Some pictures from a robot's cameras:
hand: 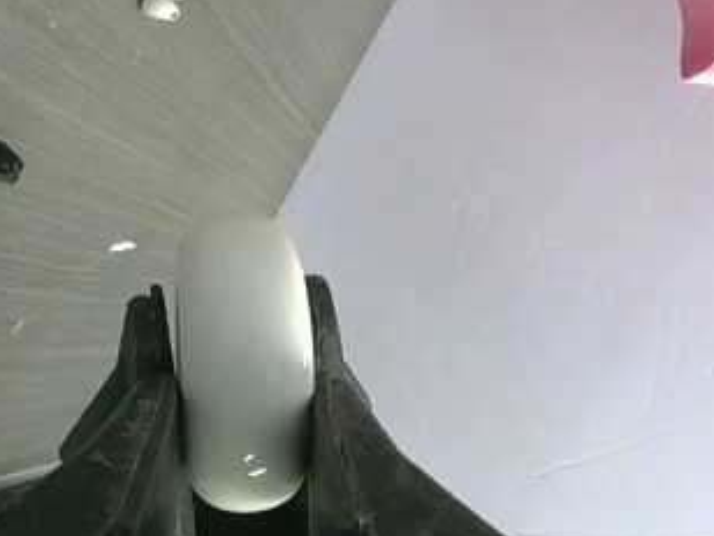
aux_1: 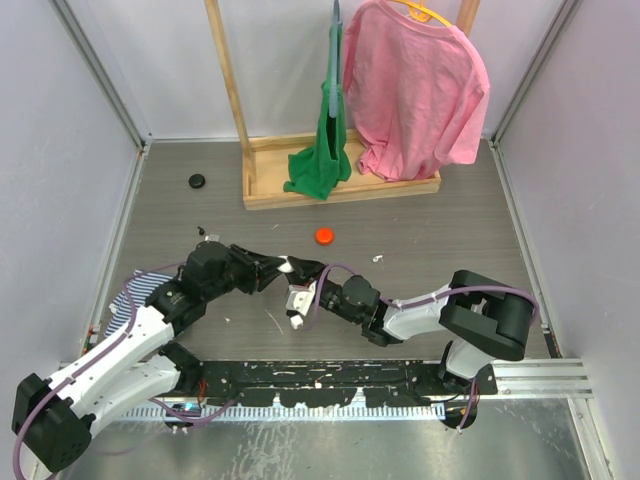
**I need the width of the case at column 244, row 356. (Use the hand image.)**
Around 2.0 cm

